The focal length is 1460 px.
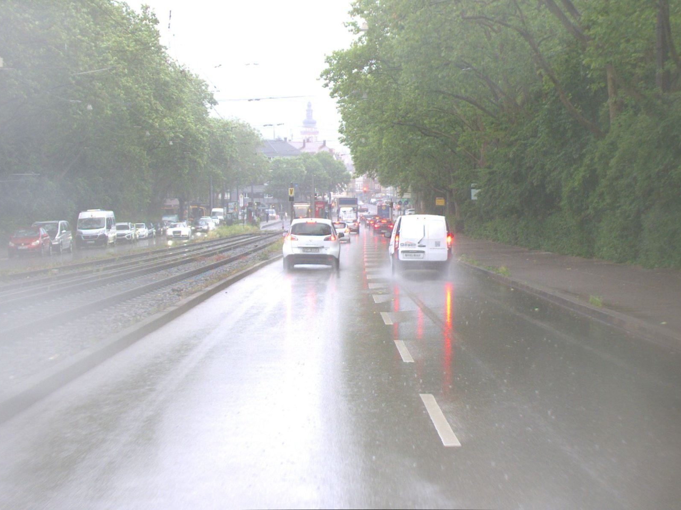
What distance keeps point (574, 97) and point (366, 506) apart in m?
51.5

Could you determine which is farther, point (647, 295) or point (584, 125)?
point (584, 125)

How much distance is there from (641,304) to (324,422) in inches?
514

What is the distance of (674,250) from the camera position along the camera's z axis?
3872cm

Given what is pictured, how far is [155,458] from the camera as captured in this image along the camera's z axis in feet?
30.5

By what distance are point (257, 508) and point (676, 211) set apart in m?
32.1

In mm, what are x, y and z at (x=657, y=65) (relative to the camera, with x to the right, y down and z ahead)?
(9590, -5699, 44016)

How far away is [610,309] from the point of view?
23623mm

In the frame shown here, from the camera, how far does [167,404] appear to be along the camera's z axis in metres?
12.0

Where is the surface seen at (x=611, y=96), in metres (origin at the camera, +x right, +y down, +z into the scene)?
(9.60, -5.58, 51.47)

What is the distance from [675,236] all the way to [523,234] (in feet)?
131

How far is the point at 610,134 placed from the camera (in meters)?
49.5

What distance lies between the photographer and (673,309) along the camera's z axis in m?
21.9

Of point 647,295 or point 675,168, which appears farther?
point 675,168

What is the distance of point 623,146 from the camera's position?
147ft

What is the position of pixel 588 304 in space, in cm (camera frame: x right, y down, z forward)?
(439, 87, 2571)

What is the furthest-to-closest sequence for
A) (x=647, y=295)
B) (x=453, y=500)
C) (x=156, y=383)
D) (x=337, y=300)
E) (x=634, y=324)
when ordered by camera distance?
(x=337, y=300) > (x=647, y=295) > (x=634, y=324) > (x=156, y=383) > (x=453, y=500)

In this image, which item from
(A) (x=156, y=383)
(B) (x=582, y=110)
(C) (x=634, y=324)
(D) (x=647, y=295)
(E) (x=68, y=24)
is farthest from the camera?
(E) (x=68, y=24)

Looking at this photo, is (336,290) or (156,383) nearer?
(156,383)

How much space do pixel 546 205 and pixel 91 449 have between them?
57626 millimetres

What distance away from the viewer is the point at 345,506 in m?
7.75

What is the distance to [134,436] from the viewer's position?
10.2 metres

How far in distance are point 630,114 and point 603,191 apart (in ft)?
9.13
